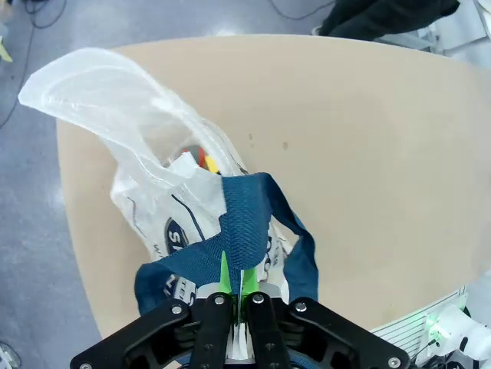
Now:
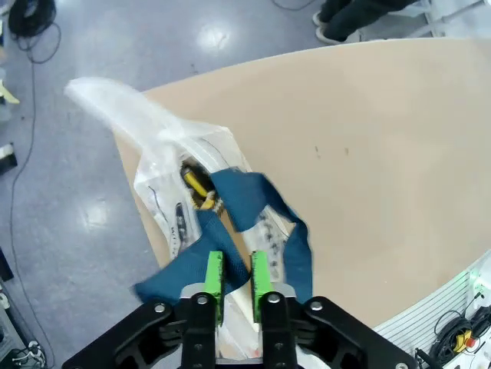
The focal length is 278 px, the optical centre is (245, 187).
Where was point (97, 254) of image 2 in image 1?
[53, 225]
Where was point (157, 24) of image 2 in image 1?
[156, 10]
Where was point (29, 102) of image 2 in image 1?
[22, 63]
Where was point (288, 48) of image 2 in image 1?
hidden
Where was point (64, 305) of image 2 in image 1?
[14, 269]
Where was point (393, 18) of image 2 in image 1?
hidden
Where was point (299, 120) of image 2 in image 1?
[235, 102]
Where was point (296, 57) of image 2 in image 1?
[246, 39]
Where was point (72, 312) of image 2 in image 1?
[21, 278]
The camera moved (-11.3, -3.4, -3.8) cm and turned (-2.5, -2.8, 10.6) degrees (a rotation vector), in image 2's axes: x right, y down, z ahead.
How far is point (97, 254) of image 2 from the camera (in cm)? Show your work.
Match in image 1: (53, 225)
Lens distortion: too large to triangulate
Estimated depth ≈ 128.6 cm
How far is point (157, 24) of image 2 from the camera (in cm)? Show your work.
Match in image 1: (156, 10)
Lens distortion: too large to triangulate
Estimated depth ≈ 118.3 cm
